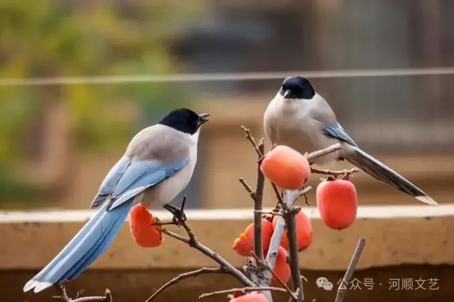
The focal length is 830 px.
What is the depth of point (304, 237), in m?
1.02
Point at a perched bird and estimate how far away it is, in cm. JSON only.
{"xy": [131, 187], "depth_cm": 106.1}
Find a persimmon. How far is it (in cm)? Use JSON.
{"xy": [337, 203], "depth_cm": 101.3}
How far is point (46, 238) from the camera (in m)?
1.55
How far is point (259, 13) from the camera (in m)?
1.55
